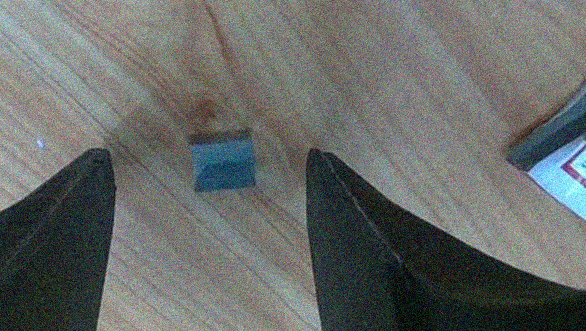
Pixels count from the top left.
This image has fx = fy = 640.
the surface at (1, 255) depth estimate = 3.2 inches
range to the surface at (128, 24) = 5.3 inches
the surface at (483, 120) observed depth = 6.1 inches
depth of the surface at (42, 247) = 3.4 inches
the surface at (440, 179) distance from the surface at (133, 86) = 3.1 inches
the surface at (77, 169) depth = 4.8 inches
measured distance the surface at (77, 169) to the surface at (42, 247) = 1.5 inches
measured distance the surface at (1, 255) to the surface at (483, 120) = 4.5 inches
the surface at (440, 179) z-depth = 6.4 inches
